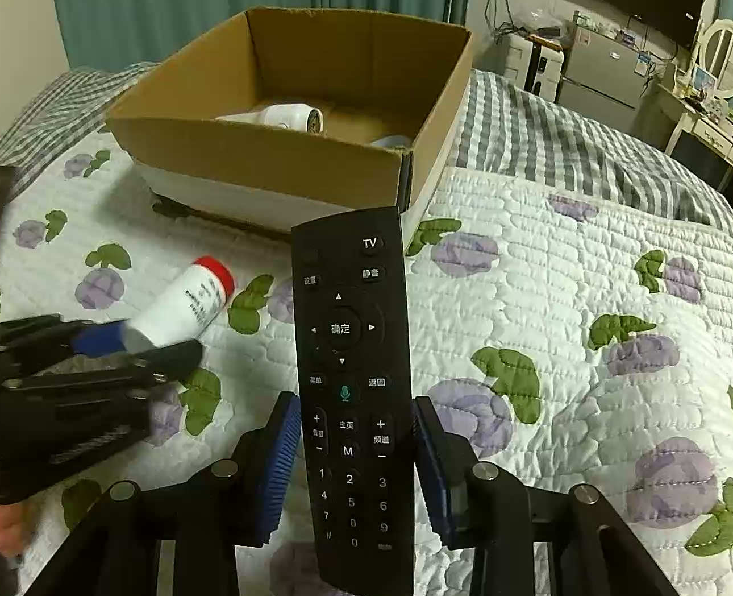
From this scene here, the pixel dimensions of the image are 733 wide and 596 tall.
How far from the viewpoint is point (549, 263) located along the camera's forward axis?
0.219m

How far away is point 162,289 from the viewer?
219 millimetres

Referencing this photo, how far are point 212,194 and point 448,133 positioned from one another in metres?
0.160

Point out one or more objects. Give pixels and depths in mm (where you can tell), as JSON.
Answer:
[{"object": "floral quilt", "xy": [553, 248], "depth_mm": 226}, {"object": "oval mirror", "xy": [724, 49]}]

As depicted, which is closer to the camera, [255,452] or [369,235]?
[255,452]

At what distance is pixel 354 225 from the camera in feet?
0.387

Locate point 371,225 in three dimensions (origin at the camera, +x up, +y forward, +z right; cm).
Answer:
(2.4, 11.6, 0.2)

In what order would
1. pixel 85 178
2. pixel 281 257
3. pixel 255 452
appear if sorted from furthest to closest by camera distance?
pixel 85 178 → pixel 281 257 → pixel 255 452

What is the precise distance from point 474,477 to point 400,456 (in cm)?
3.3

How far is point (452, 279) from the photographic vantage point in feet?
0.705

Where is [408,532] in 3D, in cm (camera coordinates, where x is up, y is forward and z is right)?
(-7.5, 9.4, 1.4)

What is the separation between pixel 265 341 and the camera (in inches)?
7.69

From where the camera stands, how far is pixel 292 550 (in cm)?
12.7

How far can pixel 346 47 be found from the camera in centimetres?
25.9

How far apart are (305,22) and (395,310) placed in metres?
0.293

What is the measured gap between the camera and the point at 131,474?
0.145 m

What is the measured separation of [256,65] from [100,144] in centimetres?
20.6

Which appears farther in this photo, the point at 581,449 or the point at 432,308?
the point at 432,308
